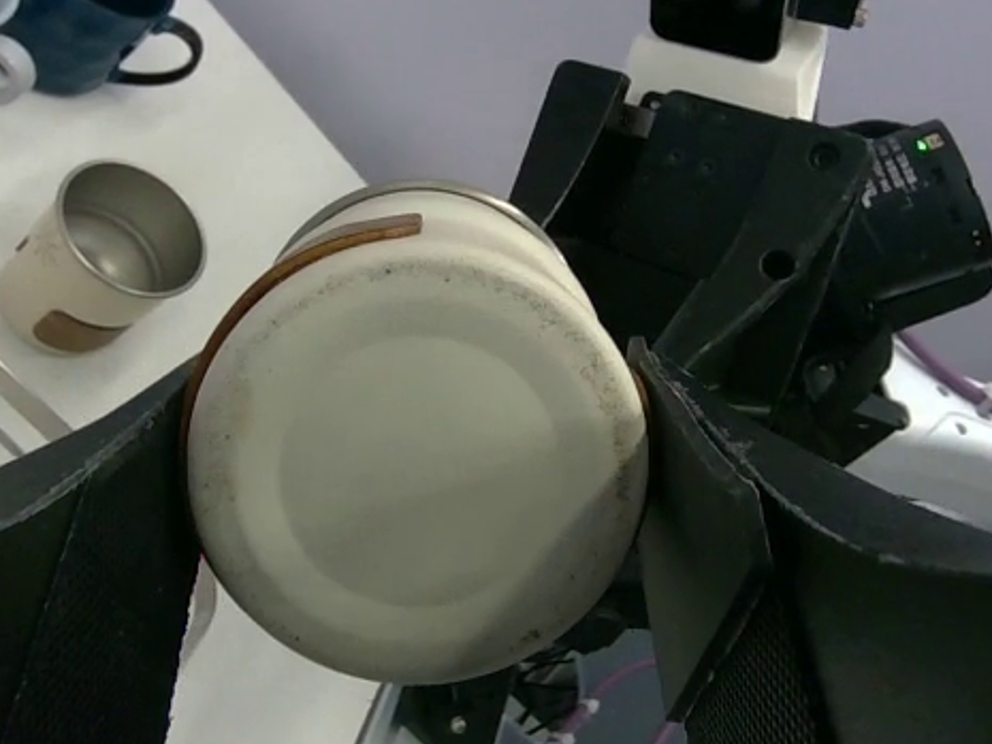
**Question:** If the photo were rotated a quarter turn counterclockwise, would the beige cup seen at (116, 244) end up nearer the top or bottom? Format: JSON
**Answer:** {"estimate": "bottom"}

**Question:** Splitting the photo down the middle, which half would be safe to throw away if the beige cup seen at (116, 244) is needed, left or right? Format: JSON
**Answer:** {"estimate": "right"}

